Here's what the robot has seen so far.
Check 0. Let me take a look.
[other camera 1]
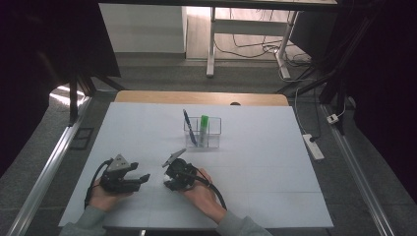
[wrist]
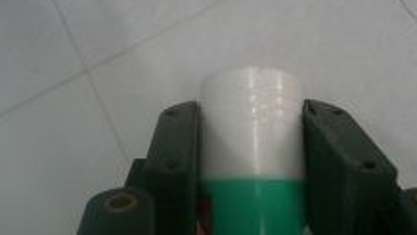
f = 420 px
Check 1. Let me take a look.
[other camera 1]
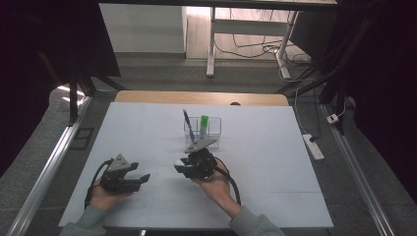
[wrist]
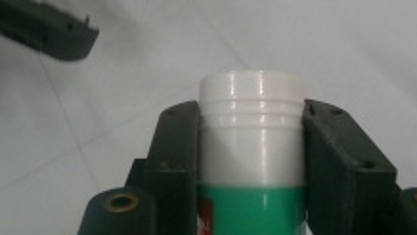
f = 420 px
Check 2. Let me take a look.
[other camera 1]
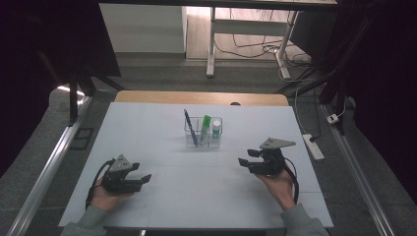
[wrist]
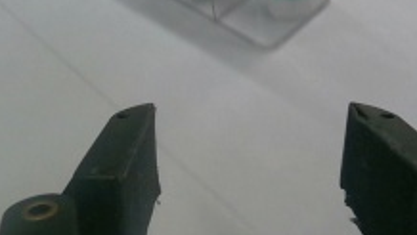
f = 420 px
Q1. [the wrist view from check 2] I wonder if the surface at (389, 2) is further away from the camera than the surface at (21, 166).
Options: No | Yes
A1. Yes

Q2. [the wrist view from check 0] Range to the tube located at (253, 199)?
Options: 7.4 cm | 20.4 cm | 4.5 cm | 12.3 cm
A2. 7.4 cm

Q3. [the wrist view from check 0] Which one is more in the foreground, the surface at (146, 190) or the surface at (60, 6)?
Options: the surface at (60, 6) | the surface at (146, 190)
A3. the surface at (146, 190)

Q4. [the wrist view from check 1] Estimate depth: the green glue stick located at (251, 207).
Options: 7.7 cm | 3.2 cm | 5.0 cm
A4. 7.7 cm

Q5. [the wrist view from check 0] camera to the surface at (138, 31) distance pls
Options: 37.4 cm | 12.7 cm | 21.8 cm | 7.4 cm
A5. 12.7 cm

